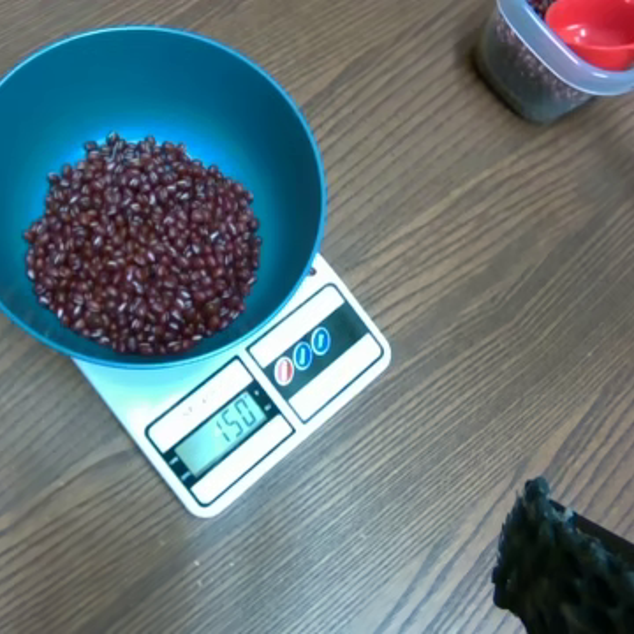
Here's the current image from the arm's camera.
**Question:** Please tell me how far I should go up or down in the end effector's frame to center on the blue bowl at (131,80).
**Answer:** 2.1 inches up

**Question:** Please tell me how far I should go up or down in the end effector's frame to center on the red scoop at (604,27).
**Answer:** 3.2 inches up

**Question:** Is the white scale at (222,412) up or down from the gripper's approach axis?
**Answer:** Down

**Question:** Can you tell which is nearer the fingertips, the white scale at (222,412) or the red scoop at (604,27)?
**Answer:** The white scale

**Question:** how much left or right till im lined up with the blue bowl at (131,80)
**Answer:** 2.3 inches left

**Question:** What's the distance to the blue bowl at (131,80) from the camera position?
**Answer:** 11.8 inches

